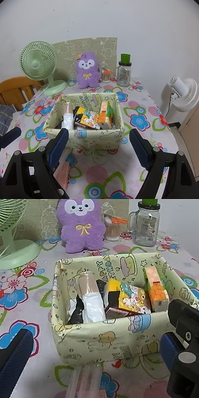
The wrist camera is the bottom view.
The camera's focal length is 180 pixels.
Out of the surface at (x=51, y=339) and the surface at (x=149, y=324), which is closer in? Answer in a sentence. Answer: The surface at (x=149, y=324) sits closer.
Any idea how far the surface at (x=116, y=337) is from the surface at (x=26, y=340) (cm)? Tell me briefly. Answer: Straight line: 12.2 cm.
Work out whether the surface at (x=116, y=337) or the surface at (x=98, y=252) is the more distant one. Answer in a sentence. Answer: The surface at (x=98, y=252) is more distant.
